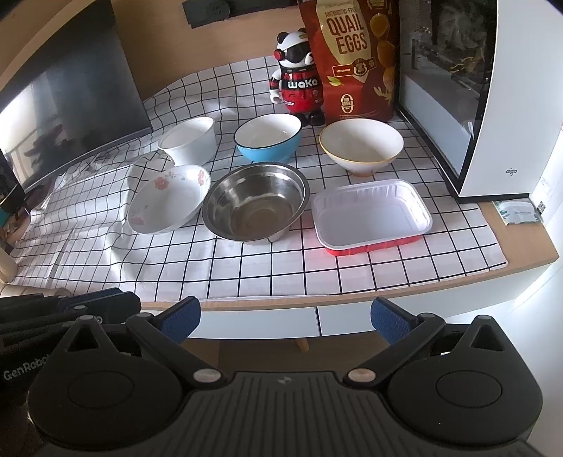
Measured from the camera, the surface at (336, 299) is 33.6 centimetres away.
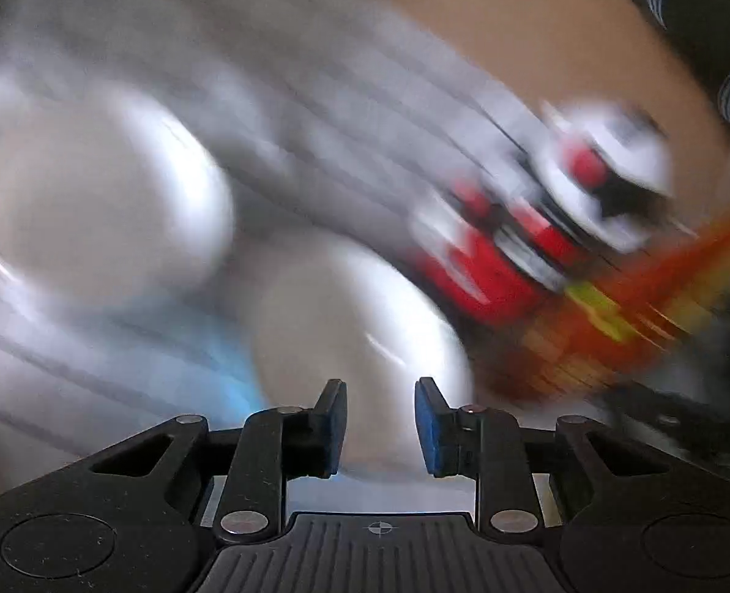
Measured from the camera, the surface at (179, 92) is 28.6 centimetres away.
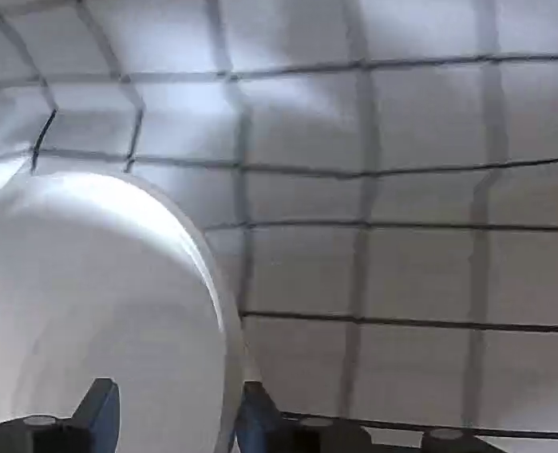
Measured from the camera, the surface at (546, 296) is 21.3 centimetres away.
